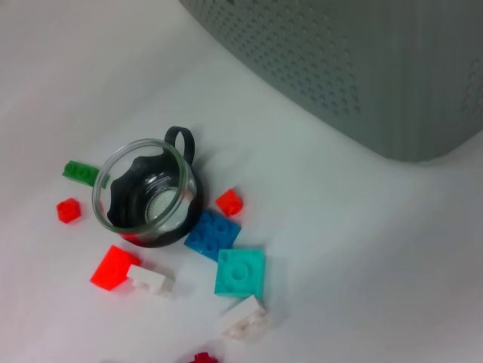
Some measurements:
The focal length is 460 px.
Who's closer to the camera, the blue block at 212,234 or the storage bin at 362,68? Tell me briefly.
Should be the storage bin.
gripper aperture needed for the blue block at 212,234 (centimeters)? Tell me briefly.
Maybe 3.2 centimetres.
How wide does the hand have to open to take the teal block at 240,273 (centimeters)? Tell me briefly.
It's about 3.4 centimetres across.
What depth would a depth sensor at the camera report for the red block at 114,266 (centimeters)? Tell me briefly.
The camera is 34.6 centimetres from the red block at 114,266.
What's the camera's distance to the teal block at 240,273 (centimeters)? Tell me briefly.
About 31.4 centimetres from the camera.
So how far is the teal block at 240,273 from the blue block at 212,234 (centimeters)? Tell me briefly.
Estimated: 3.8 centimetres.
